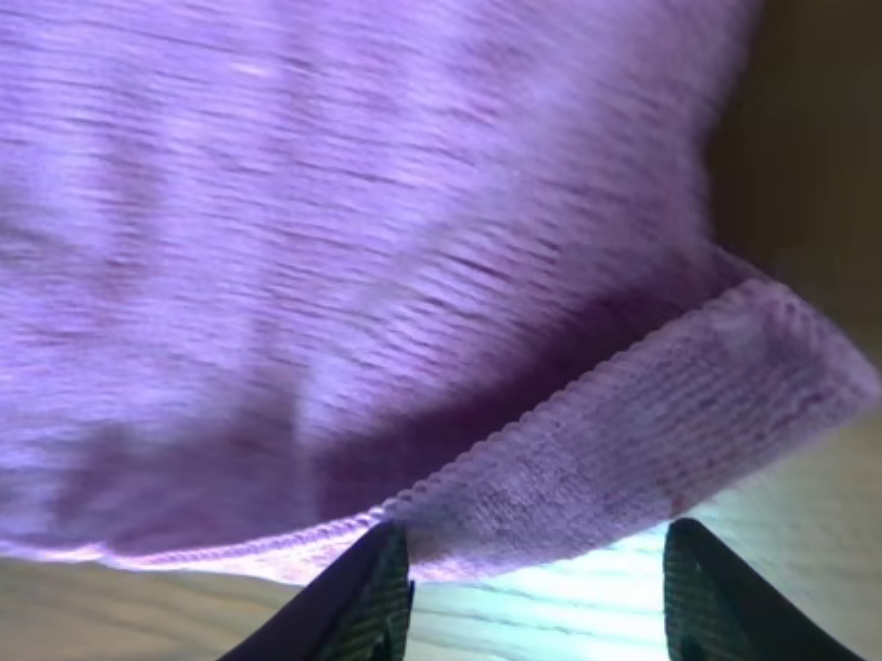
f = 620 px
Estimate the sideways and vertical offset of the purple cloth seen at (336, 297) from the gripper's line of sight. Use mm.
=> left: 46, then up: 19
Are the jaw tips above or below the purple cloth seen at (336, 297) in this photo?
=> below
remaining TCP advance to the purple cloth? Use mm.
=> 67
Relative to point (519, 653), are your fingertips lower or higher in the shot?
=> higher
